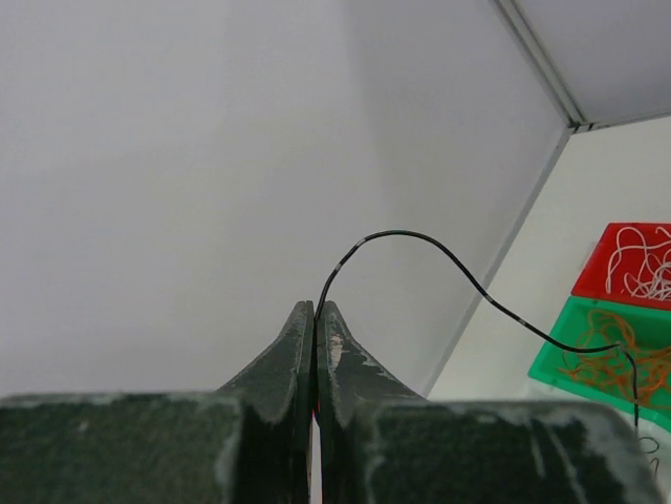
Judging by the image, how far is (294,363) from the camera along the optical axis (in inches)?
3.60

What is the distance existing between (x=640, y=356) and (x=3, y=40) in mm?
777

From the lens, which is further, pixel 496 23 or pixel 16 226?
pixel 496 23

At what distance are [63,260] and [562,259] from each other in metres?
0.705

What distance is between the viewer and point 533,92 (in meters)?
0.897

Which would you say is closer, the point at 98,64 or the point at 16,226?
the point at 16,226

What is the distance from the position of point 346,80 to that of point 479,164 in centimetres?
30.1

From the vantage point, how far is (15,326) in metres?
0.474

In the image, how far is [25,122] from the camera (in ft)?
1.554

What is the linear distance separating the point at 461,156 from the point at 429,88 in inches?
5.16

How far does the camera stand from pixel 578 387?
504 mm

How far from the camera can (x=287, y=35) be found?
628 millimetres

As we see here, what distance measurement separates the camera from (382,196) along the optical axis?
0.718 meters

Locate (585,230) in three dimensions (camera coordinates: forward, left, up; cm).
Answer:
(73.4, -40.0, 3.5)

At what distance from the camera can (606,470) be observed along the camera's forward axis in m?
0.030

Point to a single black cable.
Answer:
[395,233]

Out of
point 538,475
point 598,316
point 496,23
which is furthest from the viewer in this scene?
point 496,23

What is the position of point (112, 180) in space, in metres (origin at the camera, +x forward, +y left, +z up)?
(0.519, 0.260, 0.084)
